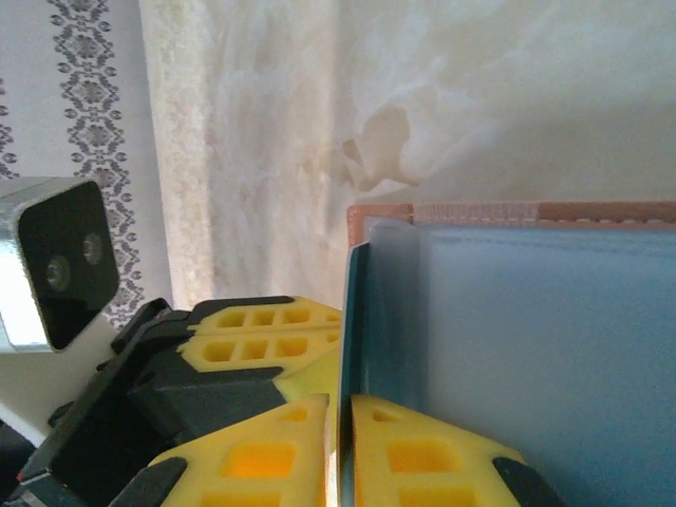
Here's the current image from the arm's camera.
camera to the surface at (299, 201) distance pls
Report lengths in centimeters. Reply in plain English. Relative to the camera, the surface at (299, 201) sits at a depth of 20.4 cm.
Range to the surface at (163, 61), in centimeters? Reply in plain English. The surface at (163, 61) has a depth from the camera of 44.9 cm.
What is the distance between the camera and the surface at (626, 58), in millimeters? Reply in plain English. The surface at (626, 58) is at a depth of 76 mm.
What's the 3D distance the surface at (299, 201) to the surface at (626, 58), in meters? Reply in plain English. As the crow flies, the surface at (299, 201) to the surface at (626, 58) is 0.147 m.
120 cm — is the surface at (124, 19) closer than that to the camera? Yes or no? yes
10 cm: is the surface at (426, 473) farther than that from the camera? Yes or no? no
